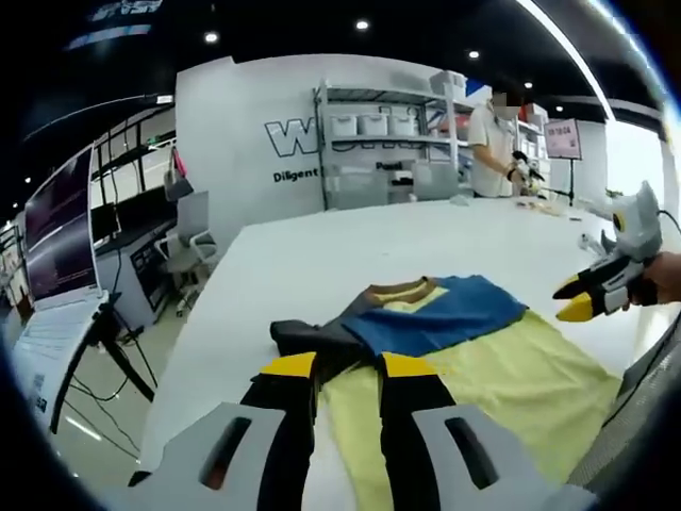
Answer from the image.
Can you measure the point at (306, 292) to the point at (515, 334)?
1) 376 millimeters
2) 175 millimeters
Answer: 1
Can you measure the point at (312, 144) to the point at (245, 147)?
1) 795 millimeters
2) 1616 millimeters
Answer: 1
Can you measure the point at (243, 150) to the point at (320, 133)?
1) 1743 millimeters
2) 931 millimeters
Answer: 2
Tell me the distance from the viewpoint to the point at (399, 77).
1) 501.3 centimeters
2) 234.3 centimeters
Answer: 2
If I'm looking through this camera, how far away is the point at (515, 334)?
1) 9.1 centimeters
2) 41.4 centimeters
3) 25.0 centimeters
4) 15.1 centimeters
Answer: 3
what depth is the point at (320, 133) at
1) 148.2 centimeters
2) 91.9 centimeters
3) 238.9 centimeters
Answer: 3
